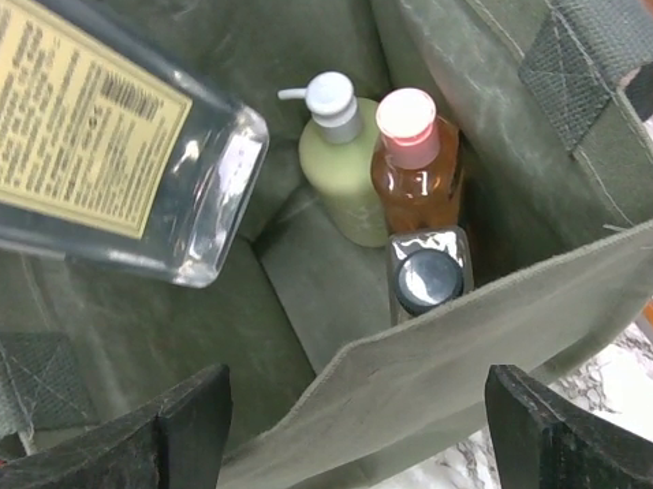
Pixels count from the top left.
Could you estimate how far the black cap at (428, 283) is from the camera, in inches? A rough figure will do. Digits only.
11
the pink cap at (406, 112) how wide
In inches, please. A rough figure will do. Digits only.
1
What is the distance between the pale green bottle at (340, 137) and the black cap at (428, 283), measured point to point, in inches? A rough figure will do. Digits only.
5
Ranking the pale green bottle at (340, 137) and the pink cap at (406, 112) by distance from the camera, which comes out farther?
pale green bottle
